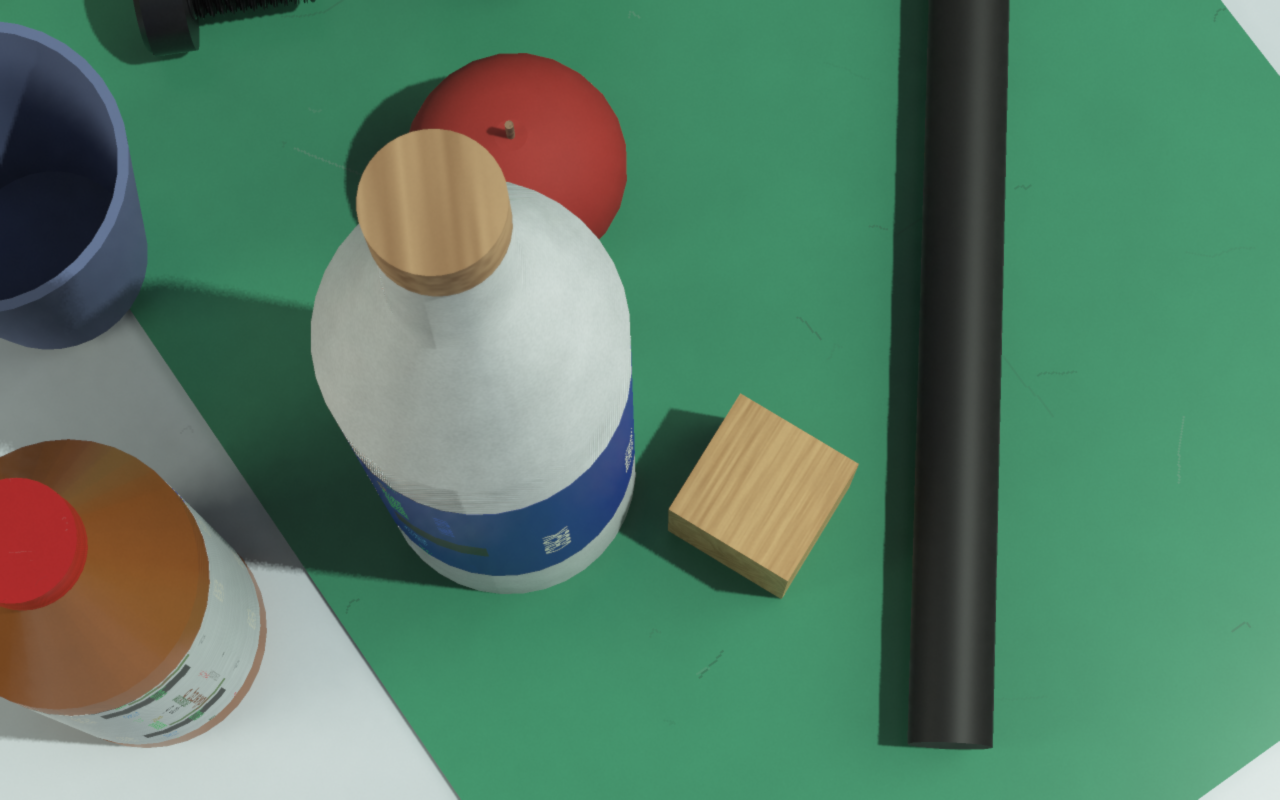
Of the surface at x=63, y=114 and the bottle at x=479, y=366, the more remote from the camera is the surface at x=63, y=114.
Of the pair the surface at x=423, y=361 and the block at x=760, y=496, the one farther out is the block at x=760, y=496.
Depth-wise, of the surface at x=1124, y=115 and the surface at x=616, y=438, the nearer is the surface at x=616, y=438.
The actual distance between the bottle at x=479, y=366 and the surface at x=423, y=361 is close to 12mm.
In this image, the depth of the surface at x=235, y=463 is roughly 842mm.
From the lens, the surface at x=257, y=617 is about 814mm away.
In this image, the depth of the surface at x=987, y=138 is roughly 836mm.
